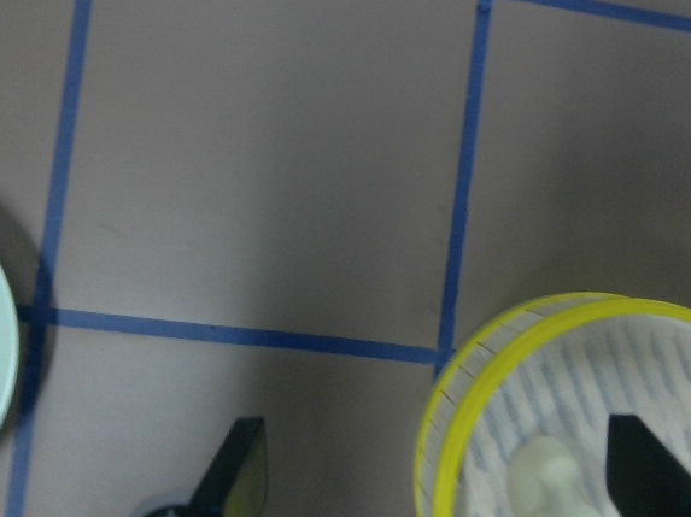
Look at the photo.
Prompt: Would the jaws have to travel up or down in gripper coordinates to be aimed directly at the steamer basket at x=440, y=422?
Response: Down

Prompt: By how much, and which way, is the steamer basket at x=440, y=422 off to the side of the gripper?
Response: 1.6 cm right

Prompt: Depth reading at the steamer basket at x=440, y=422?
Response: About 30.8 cm

